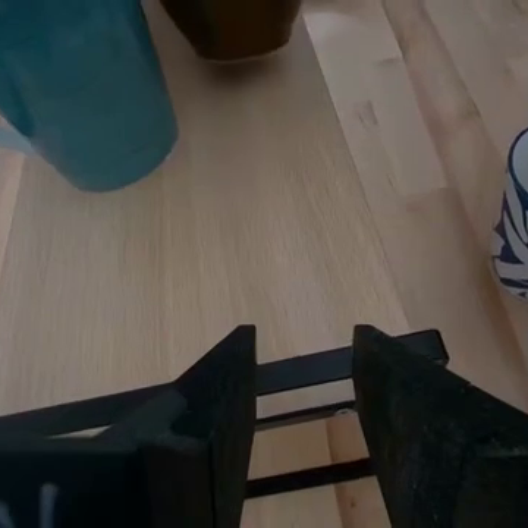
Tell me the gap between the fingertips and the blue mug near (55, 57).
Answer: The blue mug near (55, 57) is 16.6 cm away.
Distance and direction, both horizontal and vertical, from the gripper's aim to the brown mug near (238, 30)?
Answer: Move the gripper 2.7 cm to the left and 8.9 cm up.
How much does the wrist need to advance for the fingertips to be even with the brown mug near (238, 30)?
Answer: Something like 18.3 cm.
